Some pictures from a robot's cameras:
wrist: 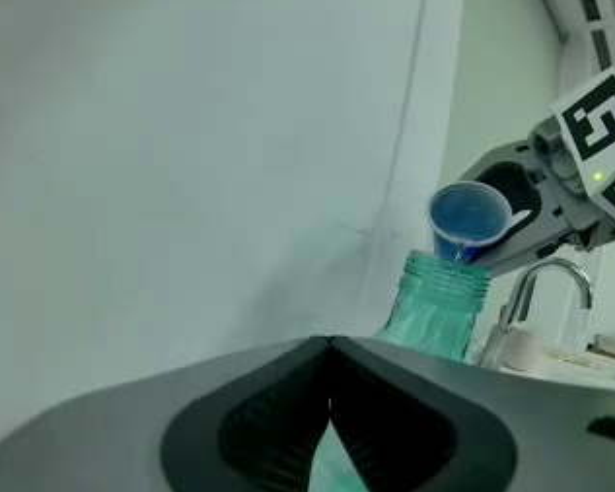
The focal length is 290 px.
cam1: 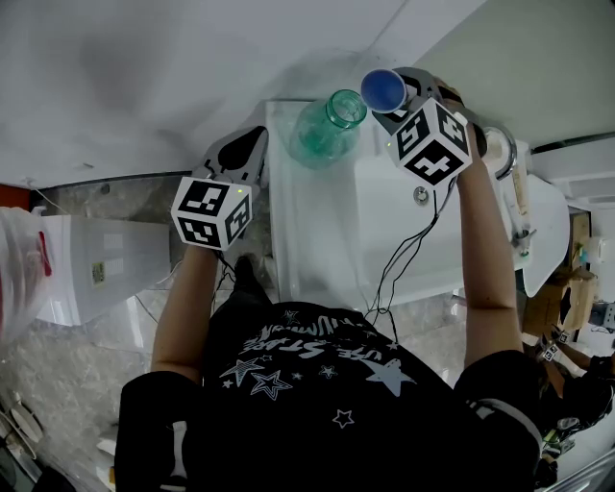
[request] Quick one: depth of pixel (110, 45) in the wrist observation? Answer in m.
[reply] 0.150m.
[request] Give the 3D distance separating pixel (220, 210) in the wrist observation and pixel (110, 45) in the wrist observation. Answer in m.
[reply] 0.145m.
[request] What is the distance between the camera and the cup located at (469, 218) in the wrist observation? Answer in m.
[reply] 0.239m.
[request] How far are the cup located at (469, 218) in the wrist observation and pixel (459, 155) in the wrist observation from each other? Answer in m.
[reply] 0.519m.
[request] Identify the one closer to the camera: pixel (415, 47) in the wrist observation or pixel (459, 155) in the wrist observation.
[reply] Pixel (415, 47) in the wrist observation.
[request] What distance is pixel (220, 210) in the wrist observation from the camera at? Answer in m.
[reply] 0.223m.
